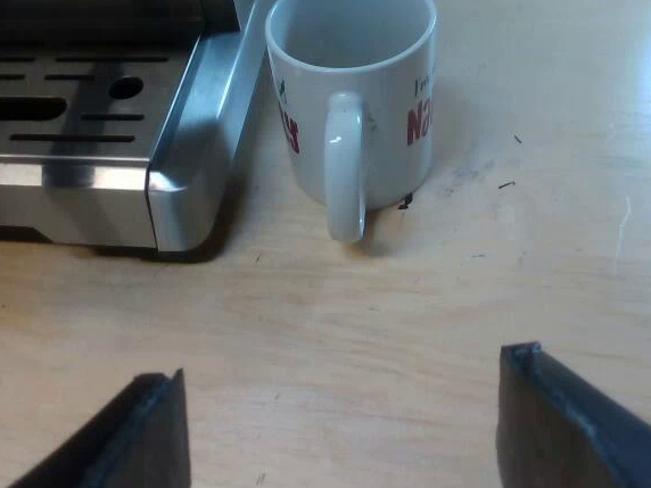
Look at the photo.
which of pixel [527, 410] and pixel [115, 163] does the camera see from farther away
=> Pixel [115, 163]
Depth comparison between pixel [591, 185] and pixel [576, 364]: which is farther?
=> Pixel [591, 185]
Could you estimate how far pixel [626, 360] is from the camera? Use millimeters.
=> 311 millimetres
